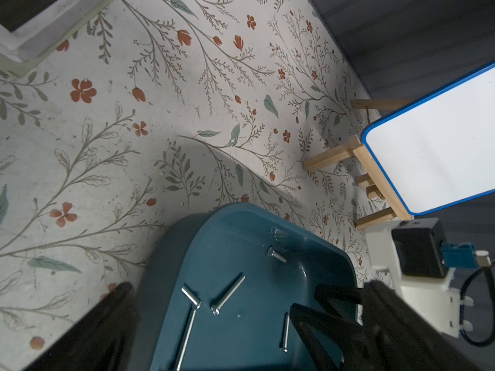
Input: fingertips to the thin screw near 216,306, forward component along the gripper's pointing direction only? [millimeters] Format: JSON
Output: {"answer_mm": 80}
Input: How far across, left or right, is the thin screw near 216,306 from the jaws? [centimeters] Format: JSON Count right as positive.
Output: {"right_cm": -3}
